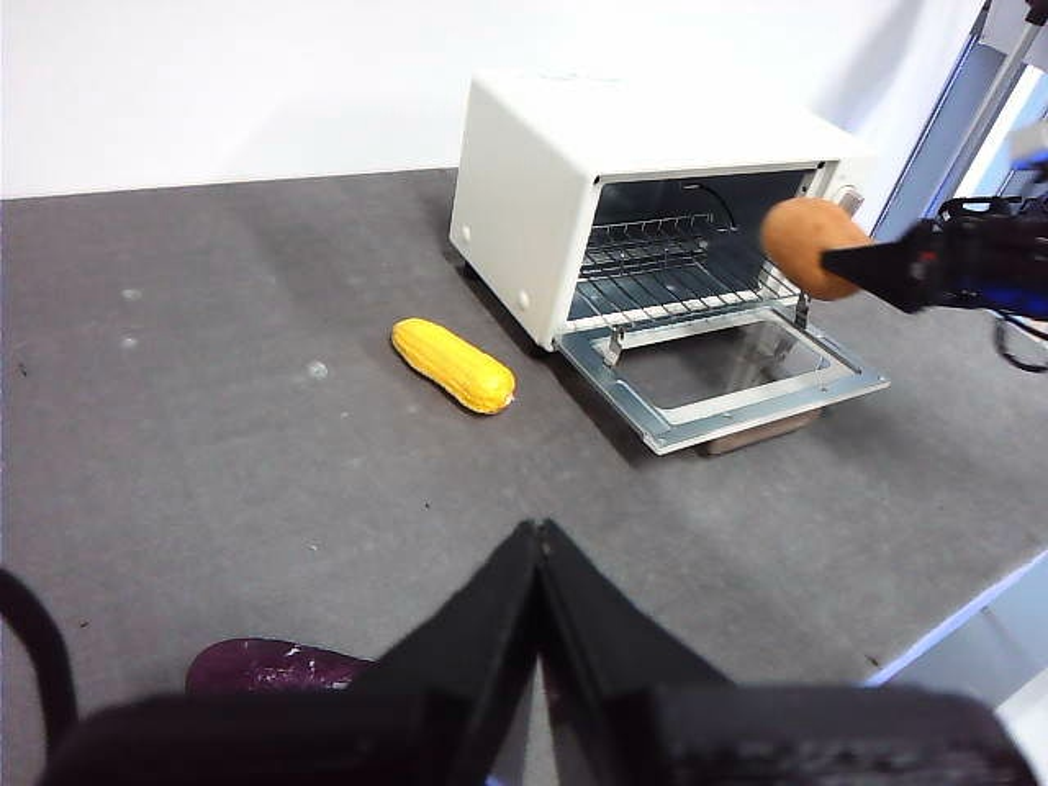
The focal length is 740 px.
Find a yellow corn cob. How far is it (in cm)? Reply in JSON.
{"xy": [470, 375], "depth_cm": 60.6}
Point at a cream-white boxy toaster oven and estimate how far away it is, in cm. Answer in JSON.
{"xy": [613, 200], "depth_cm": 80.5}
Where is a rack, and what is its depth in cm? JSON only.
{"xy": [672, 269], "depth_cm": 83.9}
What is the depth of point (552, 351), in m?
0.709
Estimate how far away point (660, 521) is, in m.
0.574
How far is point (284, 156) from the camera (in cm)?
85.8
